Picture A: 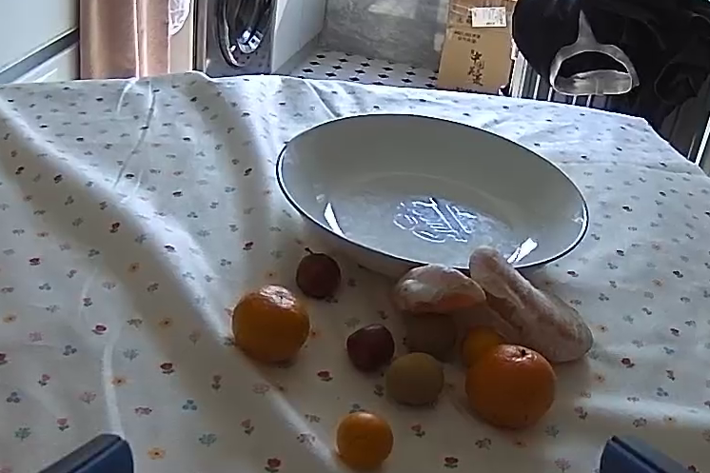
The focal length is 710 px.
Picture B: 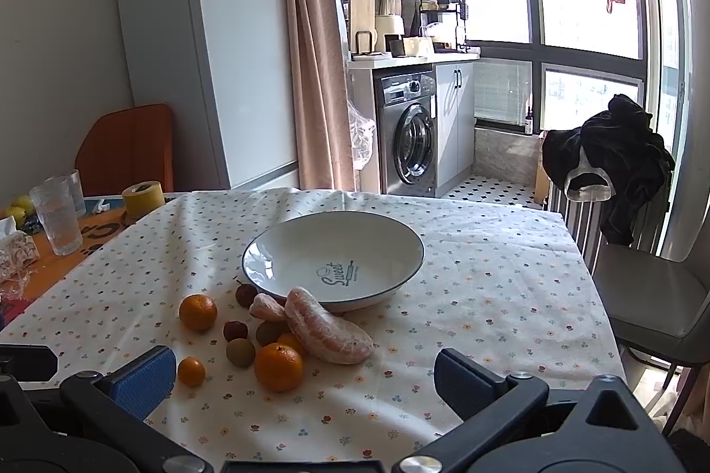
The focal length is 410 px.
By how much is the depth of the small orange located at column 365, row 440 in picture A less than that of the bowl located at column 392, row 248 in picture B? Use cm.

17.9 centimetres.

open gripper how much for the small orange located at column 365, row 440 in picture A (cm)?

~2.6 centimetres.

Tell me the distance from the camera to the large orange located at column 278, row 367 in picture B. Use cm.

~32.1 centimetres.

